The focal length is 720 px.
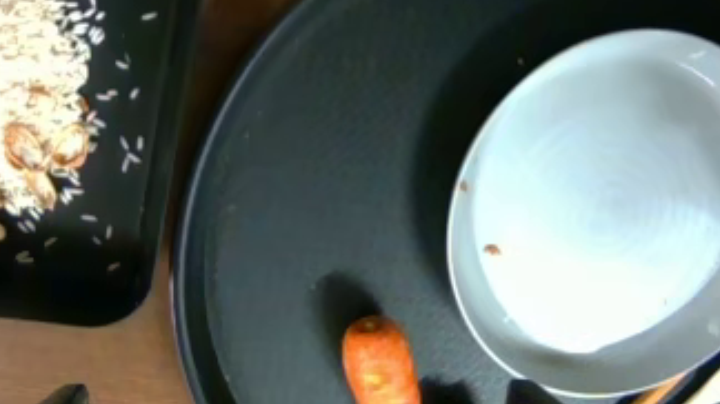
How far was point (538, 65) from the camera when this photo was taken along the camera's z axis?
351 mm

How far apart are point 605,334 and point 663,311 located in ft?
0.11

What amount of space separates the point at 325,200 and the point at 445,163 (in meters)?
0.06

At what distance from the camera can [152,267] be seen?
31.3 cm

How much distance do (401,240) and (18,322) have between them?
0.608ft

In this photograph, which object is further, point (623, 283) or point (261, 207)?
point (623, 283)

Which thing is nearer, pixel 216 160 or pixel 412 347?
pixel 216 160

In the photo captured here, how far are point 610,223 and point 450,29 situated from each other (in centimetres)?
13.3

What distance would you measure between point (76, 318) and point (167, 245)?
0.179ft

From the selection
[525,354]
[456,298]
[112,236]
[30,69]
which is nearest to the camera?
[30,69]

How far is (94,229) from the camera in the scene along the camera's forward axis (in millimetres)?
322

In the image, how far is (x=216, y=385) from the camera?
34.7 centimetres

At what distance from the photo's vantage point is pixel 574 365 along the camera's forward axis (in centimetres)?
39.9

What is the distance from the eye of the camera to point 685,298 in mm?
405

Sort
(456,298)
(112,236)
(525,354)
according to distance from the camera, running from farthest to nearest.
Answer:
1. (525,354)
2. (456,298)
3. (112,236)

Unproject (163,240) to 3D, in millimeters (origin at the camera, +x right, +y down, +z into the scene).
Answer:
(-92, 18, 334)

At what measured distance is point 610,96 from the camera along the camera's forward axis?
36.0cm

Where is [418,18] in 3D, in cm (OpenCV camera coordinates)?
(2.7, -8.5, 33.2)

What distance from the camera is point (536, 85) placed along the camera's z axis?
339 millimetres

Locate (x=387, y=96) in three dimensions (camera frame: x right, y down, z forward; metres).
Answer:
(0.012, -0.050, 0.339)

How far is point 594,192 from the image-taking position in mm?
376

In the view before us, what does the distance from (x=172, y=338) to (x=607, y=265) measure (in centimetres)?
22.6

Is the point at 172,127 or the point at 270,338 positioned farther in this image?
the point at 270,338
